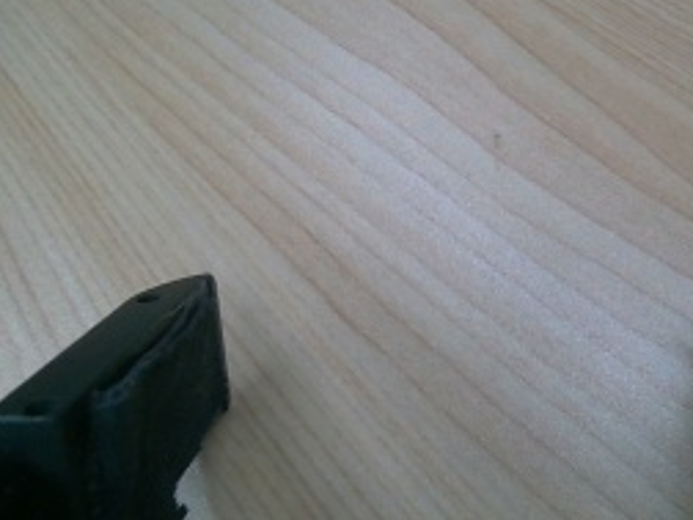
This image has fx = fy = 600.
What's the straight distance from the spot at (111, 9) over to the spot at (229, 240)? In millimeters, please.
74 millimeters.

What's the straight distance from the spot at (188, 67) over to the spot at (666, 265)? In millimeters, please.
110 millimeters.

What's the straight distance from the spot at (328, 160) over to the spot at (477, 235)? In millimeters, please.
34 millimeters.

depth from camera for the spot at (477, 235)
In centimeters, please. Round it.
11 centimeters.

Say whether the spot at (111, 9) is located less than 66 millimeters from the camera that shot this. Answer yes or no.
No.

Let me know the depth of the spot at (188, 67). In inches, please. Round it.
6 inches.

